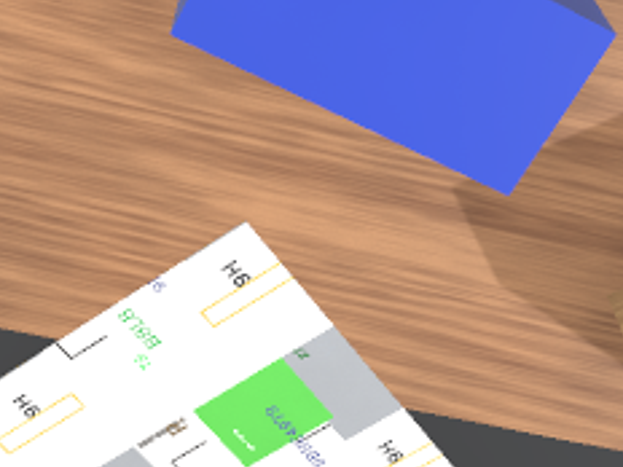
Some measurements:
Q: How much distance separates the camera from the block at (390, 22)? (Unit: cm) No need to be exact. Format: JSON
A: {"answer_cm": 32}
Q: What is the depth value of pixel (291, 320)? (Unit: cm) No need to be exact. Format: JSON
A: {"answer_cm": 40}
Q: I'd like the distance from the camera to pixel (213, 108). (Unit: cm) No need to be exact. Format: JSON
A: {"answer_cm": 37}
